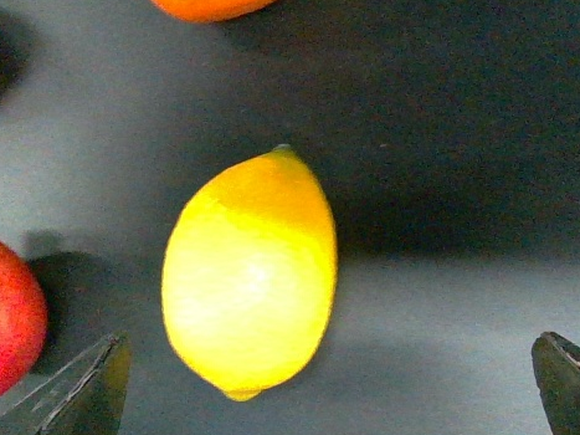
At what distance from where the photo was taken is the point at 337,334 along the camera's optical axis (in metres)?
0.20

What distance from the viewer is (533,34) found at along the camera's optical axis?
0.664 ft

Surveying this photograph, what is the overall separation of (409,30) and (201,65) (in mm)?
95

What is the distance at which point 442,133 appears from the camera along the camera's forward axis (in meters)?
0.20

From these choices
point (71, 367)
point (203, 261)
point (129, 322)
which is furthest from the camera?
point (129, 322)

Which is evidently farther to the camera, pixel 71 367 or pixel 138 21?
pixel 138 21

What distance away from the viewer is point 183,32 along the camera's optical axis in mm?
241

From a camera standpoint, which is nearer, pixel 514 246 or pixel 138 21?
pixel 514 246

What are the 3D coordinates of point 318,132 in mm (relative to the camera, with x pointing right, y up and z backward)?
(12, 37, -217)

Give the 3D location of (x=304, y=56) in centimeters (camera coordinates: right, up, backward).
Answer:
(0.7, 7.2, -22.4)

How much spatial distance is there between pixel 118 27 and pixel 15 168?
88 mm

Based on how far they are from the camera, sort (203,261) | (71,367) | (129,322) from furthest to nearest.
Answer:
(129,322), (203,261), (71,367)

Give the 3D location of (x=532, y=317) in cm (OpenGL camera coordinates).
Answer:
(9.0, -3.7, -18.2)

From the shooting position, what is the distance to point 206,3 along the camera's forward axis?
0.19m

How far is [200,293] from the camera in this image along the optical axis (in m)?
0.16

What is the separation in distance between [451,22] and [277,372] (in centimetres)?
15.9

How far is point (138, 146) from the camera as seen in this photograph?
236mm

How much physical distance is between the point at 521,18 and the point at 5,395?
0.28 metres

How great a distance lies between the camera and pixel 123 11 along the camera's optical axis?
24.9 centimetres

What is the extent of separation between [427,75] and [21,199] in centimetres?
20.1

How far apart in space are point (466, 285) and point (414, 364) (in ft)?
0.12

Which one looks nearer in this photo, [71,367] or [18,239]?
[71,367]

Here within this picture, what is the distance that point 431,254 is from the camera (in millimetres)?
195
